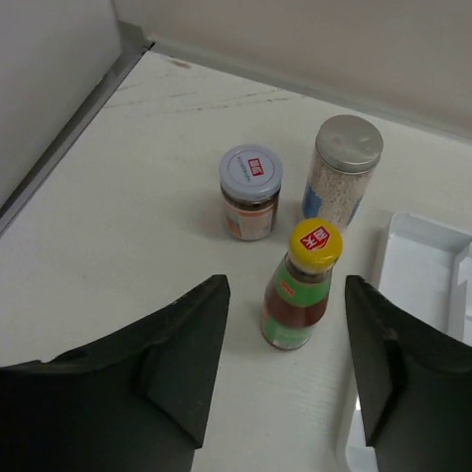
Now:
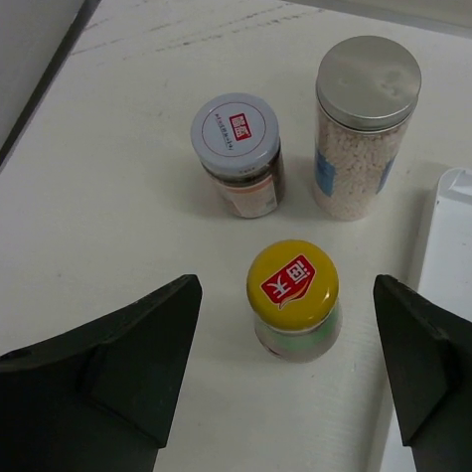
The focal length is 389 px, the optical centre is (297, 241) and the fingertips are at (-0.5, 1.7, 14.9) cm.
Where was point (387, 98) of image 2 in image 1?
[361, 153]
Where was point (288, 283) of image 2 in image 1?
[315, 240]
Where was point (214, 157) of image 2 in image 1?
[236, 185]
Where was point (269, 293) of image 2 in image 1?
[305, 245]
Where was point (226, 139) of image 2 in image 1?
[245, 174]
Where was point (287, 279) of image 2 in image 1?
[314, 238]
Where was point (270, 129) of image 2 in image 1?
[277, 171]
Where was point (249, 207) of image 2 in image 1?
[251, 230]
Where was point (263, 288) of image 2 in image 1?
[301, 242]
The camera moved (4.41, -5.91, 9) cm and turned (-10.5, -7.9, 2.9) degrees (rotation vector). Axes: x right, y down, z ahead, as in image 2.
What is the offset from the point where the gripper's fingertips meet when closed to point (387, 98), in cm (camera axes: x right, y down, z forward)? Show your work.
Match in image 1: (361, 153)
Lens distortion: small
Without the rotation = (361, 153) rotated by (10.5, 7.9, -2.9) degrees = (417, 64)
Parallax in y = 64 - 98 = -34 px
Pixels from centre = 64 - 241 = -177 px
Depth = (focal length × move down - pixels from centre × move ahead) / parallax = (389 × (-5.91) - (-177) × 9) / (-34) = (-2298.99 - (-1593)) / (-34) = -705.99 / (-34) = 20.8 cm
Right of the camera = (x - centre x) × depth / focal length = (387 - 297) × 20.8 / 389 = 4.8 cm
Down from the camera = (y - centre y) × depth / focal length = (98 - 241) × 20.8 / 389 = -7.6 cm
Offset = (right, down, depth) - fingertips = (4.8, -7.6, 20.8) - (-0.5, 1.7, 14.9) = (5.3, -9.3, 5.9) cm
If I closed now, would that point be between the fingertips? no
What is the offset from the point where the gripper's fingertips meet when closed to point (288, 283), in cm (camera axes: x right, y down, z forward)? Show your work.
Match in image 1: (315, 240)
Lens distortion: small
Without the rotation = (315, 240) rotated by (10.5, 7.9, -2.9) degrees = (368, 165)
Parallax in y = 165 - 283 = -118 px
Pixels from centre = 165 - 241 = -76 px
Depth = (focal length × move down - pixels from centre × move ahead) / parallax = (389 × (-5.91) - (-76) × 9) / (-118) = (-2298.99 - (-684)) / (-118) = -1614.99 / (-118) = 13.7 cm
Right of the camera = (x - centre x) × depth / focal length = (288 - 297) × 13.7 / 389 = -0.3 cm
Down from the camera = (y - centre y) × depth / focal length = (283 - 241) × 13.7 / 389 = 1.5 cm
Offset = (right, down, depth) - fingertips = (-0.3, 1.5, 13.7) - (-0.5, 1.7, 14.9) = (0.2, -0.2, -1.2) cm
If I closed now, would that point be between the fingertips? maybe
